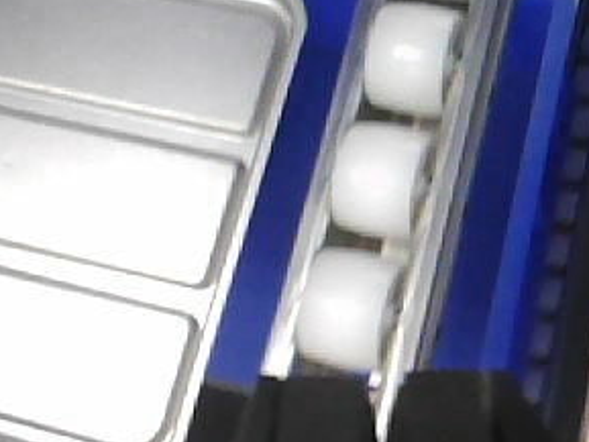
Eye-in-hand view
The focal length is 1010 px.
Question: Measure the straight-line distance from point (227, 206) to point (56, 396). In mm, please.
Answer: 61

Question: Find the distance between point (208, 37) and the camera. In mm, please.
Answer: 265

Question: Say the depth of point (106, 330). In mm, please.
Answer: 253

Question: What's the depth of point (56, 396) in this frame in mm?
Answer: 251

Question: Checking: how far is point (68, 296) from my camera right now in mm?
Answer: 258

